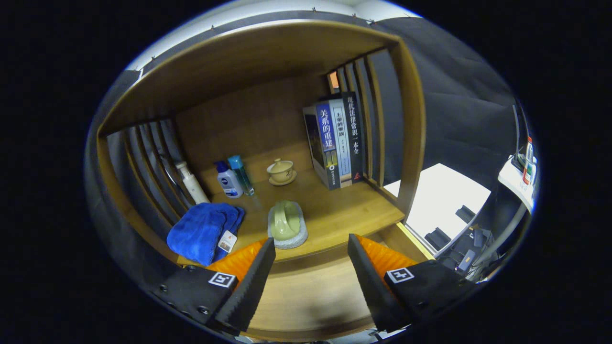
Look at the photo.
**How far back from the lens is the lidded tea bowl at (281,171)? Spell it out.**
Forty-six centimetres

**Which has the larger depth value, the blue cloth at (203,231) or the countertop at (344,215)?**
The countertop

**The surface at (418,134) is less than 8 centimetres from camera, true? Yes or no?**
No

**Estimate how far from the lens the surface at (294,102) is. Spell it out.**
Forty-five centimetres

**How far away does the surface at (201,246) sit from the point where this was shot? Spell it out.**
Twenty-one centimetres

